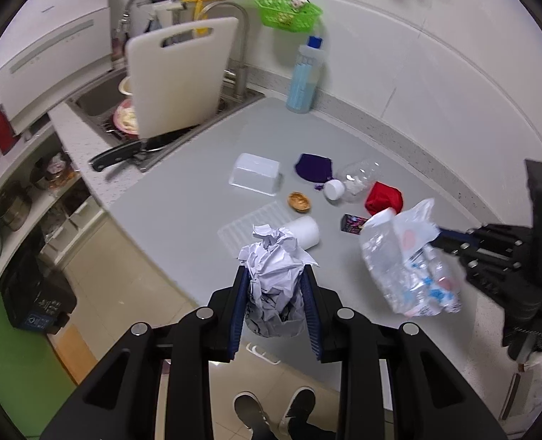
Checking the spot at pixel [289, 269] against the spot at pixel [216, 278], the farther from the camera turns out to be the spot at pixel [216, 278].
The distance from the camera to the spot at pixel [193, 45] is 11.1 inches.
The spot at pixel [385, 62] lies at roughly 13.8 inches from the camera.
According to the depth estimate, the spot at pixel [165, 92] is 12.7 inches from the camera.
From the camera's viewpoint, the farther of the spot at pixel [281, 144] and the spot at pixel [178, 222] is the spot at pixel [281, 144].
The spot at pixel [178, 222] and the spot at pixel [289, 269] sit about 9.3 inches from each other.
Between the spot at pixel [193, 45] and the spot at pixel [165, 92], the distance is 4.1 inches.
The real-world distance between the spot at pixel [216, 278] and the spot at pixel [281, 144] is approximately 11.7 inches.
